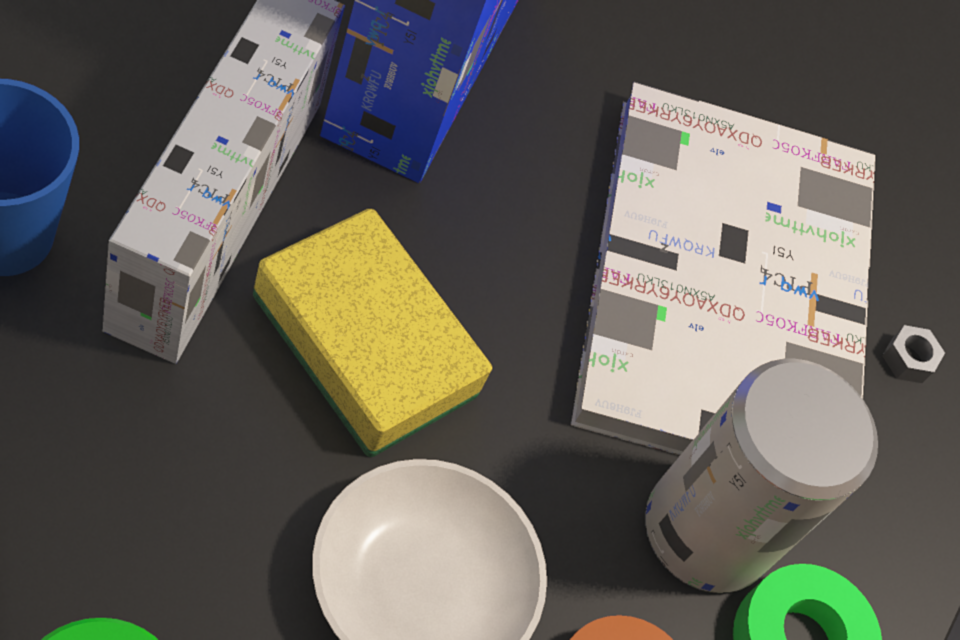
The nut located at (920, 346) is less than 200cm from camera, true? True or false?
True.
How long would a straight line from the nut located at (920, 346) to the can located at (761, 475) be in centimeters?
23.4
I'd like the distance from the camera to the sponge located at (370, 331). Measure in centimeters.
74.4
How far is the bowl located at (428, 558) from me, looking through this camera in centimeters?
72.4
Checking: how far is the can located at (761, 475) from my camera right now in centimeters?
65.5
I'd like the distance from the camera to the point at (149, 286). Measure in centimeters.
69.6
